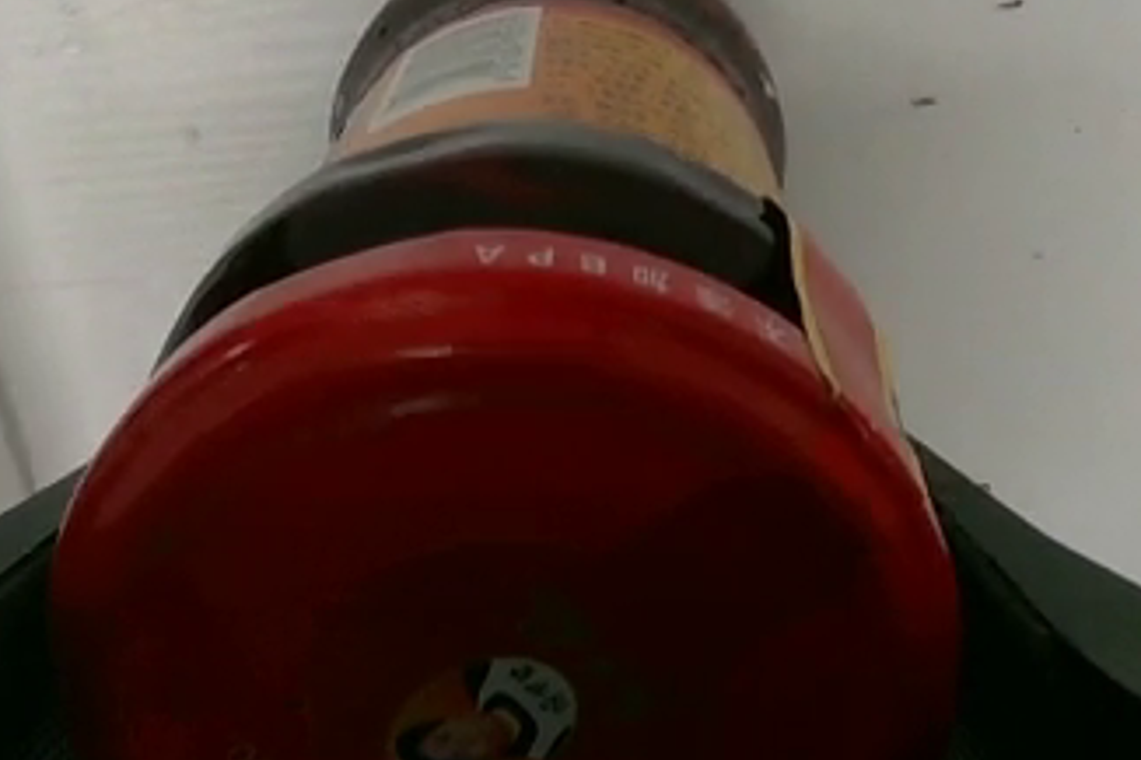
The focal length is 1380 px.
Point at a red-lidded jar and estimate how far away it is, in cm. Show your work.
Position in the image: (509, 590)
Edge pixels: (210, 279), (936, 754)
Size in the image = √((936 − 210)² + (754 − 279)²) = 868 px
Actual size ≈ 6.6 cm
Distance from the camera = focal length × actual size ÷ size in the image = 1380 × 6.6 ÷ 868 = 10.5 cm
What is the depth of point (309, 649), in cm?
9.9
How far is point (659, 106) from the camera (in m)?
0.148
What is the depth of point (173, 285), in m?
0.249
